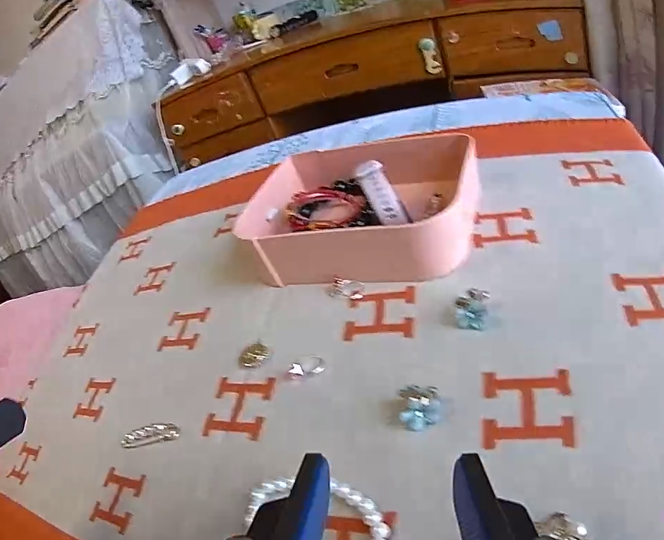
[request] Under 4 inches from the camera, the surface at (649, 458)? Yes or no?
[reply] No.
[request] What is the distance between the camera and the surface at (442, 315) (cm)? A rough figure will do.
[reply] 25 centimeters.
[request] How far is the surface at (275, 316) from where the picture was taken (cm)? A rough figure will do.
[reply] 31 centimeters.
